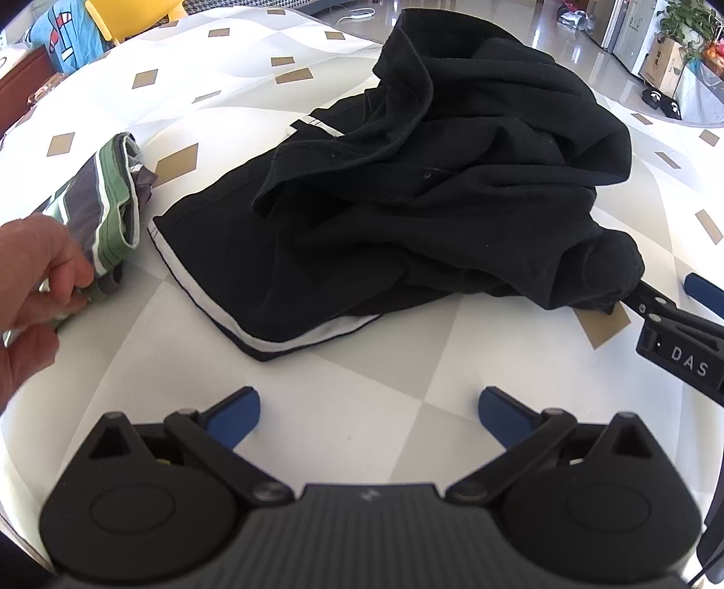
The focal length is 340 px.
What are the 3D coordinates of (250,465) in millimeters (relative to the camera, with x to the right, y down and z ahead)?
(-27, 35, 68)

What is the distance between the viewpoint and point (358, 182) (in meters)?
0.141

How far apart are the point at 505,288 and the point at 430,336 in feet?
0.159

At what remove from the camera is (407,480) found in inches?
5.39

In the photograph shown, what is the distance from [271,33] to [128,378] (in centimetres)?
70.4

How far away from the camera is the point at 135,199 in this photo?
190 millimetres

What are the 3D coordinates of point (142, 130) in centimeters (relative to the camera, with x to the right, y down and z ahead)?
(-29.2, -23.4, 31.4)

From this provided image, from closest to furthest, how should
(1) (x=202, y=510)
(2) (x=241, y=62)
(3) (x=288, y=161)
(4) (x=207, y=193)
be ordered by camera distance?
(1) (x=202, y=510), (3) (x=288, y=161), (4) (x=207, y=193), (2) (x=241, y=62)

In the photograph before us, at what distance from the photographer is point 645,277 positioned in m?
0.188

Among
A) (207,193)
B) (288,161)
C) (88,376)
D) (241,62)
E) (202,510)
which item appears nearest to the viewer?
(202,510)

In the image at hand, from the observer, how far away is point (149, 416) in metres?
0.147

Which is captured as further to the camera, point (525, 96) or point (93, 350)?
point (93, 350)

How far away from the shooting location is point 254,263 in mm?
175

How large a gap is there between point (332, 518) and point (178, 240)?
196mm

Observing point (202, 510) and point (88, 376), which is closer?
point (202, 510)

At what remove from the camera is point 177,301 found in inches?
7.07

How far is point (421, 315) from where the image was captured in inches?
6.90

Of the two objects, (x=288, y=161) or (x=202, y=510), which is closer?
(x=202, y=510)

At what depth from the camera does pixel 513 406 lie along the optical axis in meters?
0.112

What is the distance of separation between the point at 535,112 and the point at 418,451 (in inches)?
7.03

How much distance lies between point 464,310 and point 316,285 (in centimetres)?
7.9

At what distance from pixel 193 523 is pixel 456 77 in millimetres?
197

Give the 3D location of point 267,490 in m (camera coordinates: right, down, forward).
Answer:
(-0.021, 0.037, 0.061)
